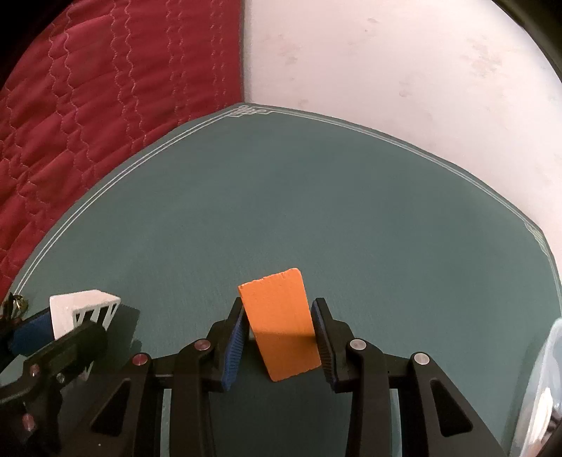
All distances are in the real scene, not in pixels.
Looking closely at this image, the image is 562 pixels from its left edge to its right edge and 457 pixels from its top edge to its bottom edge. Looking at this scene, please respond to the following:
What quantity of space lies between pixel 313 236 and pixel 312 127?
0.764ft

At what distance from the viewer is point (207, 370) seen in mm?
66

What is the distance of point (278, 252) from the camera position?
0.507 feet

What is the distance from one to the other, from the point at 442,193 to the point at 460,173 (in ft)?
0.42

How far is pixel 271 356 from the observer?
9.2 cm

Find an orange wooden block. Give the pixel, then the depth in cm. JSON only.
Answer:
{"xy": [281, 323], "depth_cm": 8.8}

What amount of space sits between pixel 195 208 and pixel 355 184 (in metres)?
0.16

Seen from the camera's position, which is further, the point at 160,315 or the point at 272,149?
the point at 272,149

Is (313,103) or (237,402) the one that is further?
(313,103)

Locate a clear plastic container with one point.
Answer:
[540, 387]

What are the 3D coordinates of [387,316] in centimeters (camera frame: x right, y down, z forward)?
(6.8, 4.5, 12.4)

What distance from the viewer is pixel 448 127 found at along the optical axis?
0.863 ft

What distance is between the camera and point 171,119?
291mm

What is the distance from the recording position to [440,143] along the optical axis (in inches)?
11.54

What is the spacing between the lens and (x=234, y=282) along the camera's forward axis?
139 mm

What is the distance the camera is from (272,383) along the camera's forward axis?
3.90 inches

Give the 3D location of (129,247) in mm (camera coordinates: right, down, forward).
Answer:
(-133, 1, 153)

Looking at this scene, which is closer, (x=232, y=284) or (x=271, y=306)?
(x=271, y=306)

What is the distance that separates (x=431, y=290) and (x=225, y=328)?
0.481ft
